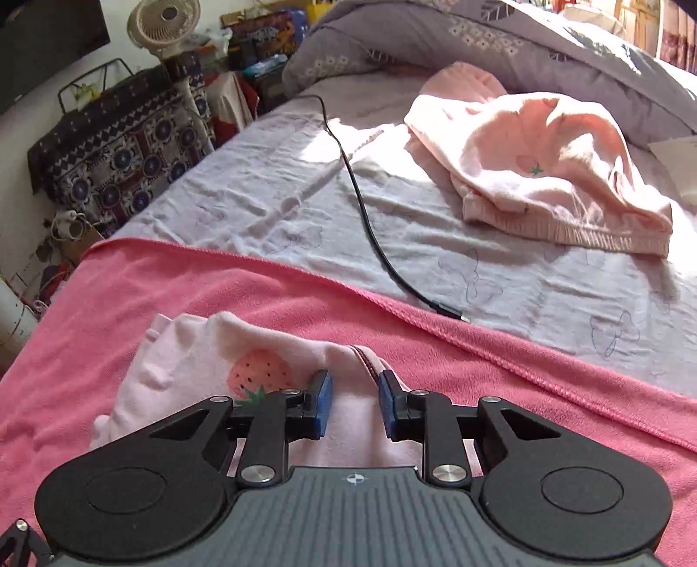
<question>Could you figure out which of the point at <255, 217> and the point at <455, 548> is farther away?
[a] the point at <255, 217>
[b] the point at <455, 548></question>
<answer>a</answer>
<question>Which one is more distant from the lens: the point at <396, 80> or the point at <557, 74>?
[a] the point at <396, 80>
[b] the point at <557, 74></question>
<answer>a</answer>
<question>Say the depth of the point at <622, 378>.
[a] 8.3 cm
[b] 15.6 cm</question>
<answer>b</answer>
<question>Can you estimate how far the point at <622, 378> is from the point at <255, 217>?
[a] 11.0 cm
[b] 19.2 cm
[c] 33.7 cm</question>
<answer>c</answer>
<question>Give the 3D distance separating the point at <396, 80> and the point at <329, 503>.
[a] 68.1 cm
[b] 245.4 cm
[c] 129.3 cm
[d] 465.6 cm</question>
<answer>a</answer>
